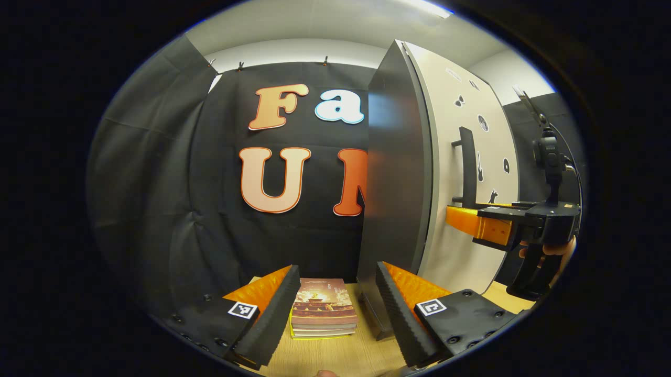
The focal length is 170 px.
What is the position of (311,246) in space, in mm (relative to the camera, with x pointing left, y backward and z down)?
(94, -656, 260)

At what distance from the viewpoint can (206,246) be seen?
579 mm

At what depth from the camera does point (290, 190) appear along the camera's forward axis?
0.644 meters

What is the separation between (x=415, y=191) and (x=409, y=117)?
0.520 ft

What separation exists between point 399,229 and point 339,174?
408mm

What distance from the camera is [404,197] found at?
11.38 inches

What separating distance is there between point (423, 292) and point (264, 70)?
3.644 ft

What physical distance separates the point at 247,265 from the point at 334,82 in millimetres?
1115

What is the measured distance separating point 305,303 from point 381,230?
319mm

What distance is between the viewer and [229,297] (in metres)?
0.074

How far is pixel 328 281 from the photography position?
1.696 ft

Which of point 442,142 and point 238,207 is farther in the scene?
point 238,207

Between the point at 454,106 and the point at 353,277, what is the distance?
0.796 meters

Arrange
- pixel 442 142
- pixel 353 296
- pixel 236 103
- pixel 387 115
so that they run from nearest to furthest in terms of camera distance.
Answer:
pixel 442 142
pixel 387 115
pixel 353 296
pixel 236 103

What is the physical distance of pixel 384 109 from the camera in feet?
1.277

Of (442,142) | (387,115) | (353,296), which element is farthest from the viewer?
(353,296)

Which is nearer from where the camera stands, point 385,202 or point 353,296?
point 385,202

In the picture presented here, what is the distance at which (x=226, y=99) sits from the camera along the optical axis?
1.976ft

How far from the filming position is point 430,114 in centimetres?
21.8

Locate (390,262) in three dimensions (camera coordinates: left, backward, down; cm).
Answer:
(-11.9, -30.9, 17.0)

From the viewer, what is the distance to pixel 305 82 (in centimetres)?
67.6

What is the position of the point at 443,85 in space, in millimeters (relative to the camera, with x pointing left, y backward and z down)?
(-229, -223, -250)

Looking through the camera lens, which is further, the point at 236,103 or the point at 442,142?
the point at 236,103
